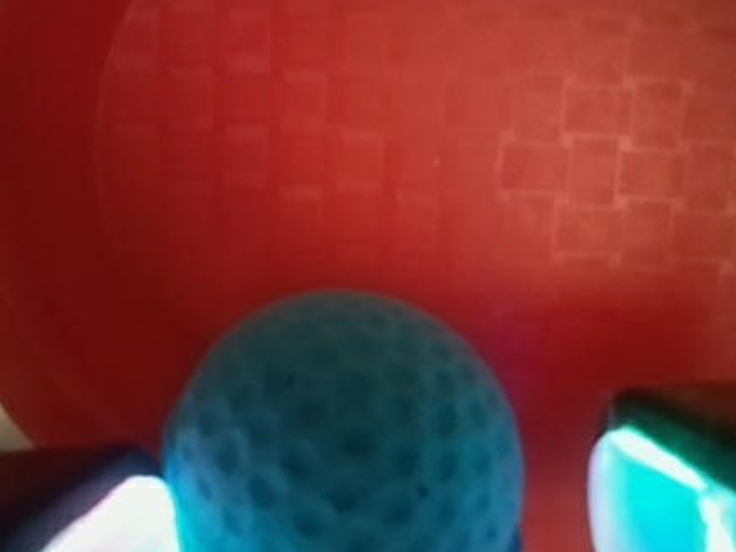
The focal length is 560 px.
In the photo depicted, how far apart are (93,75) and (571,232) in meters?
0.070

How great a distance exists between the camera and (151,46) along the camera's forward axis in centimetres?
7.7

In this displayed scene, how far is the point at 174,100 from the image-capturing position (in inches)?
3.08

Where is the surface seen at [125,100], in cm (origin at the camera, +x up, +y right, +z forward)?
(2.5, -3.4, 7.8)

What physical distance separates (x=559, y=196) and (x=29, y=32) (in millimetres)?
71

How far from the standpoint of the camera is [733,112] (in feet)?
0.242

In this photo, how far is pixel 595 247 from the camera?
7.7cm

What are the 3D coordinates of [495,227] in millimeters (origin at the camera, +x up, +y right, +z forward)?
(7, 18, 78)

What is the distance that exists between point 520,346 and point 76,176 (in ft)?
0.218

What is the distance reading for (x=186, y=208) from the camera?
0.080 metres

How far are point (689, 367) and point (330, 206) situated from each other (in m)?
0.057

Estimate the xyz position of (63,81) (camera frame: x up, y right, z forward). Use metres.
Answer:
(0.025, -0.040, 0.072)

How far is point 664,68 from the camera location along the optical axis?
0.074m

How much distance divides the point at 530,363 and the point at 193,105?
6.0 centimetres

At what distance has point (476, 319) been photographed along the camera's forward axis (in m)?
0.080

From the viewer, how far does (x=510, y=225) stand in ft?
0.255

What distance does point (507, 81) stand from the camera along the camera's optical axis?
76mm

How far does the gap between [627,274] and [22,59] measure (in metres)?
0.084
